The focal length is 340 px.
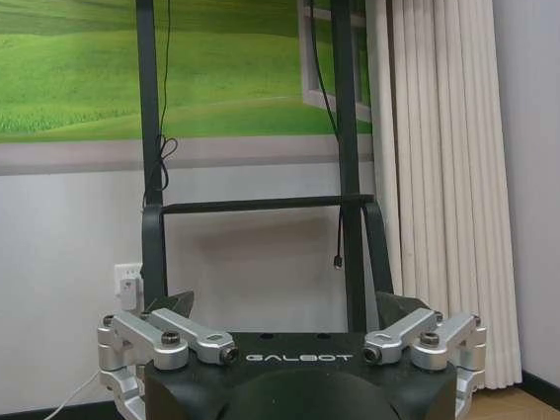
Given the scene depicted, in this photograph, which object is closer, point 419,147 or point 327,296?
point 419,147

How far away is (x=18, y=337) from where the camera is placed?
0.794m

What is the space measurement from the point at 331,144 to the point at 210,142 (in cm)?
31.9

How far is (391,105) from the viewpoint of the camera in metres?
0.837

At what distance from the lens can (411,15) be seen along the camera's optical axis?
829 mm

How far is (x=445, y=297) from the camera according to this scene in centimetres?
86.7

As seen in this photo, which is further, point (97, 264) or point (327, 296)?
point (327, 296)

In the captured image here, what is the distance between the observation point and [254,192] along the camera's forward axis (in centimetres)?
88.6

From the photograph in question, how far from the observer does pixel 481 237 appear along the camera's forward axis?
875mm

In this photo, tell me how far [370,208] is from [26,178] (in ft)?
2.619

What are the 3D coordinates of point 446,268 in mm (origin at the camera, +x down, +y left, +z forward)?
(143, -414, 869)

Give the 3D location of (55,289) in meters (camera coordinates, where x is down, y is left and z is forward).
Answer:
(0.188, 0.536, 0.804)

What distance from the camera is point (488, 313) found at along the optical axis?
0.888 m

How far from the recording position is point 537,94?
81.6 centimetres

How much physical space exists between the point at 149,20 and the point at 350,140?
1.740 feet

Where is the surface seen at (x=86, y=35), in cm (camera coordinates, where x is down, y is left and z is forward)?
(-42.4, 46.8, 78.7)

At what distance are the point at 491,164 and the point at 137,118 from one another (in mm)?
895

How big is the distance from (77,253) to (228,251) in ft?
1.189

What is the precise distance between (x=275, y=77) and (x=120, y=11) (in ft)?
1.352

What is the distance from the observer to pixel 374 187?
0.936 meters
